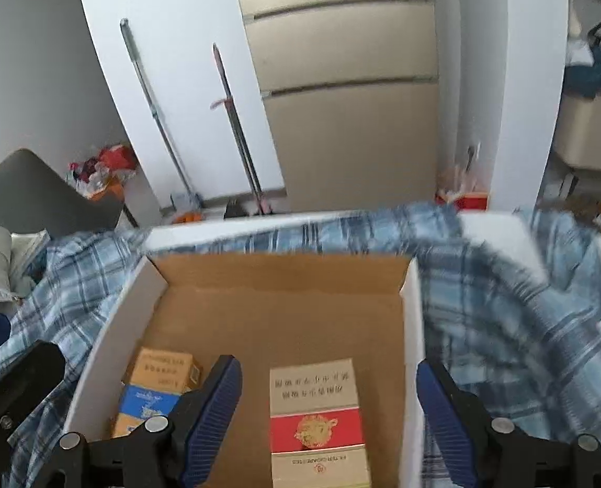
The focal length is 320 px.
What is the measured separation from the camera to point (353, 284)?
0.842 ft

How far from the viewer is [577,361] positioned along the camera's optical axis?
0.137m

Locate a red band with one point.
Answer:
(317, 430)

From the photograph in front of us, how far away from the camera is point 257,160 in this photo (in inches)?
63.98

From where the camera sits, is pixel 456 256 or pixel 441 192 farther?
pixel 441 192

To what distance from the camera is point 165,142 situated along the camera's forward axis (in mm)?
1573

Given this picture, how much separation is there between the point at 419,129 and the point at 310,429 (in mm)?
951

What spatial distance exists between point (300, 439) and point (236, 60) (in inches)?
58.71

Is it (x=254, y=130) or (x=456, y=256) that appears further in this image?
(x=254, y=130)

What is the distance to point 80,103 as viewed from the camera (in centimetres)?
235.8

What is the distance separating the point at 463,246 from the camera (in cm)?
24.8

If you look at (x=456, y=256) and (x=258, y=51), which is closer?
(x=456, y=256)

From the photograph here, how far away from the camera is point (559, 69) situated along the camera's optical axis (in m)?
0.701

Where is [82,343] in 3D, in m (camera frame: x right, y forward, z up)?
(-0.232, 0.269, -0.095)

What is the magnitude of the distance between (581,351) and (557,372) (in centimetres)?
2.4

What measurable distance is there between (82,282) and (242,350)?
244 millimetres

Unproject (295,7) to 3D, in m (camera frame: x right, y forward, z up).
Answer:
(-0.029, 0.704, 0.652)

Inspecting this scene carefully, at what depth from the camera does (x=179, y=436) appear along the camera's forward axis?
0.068 meters
